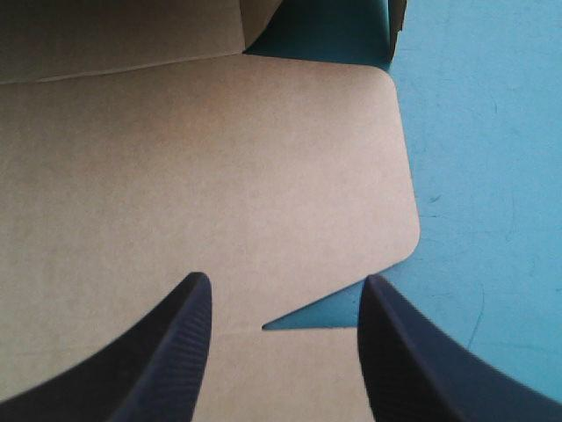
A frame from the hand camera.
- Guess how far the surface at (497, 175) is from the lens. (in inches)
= 10.6
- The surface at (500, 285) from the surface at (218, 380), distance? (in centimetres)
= 17.0
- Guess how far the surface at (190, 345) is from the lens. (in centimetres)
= 10.0
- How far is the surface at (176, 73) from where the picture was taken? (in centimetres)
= 30.3
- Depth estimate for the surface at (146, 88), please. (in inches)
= 11.9
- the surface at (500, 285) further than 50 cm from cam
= No
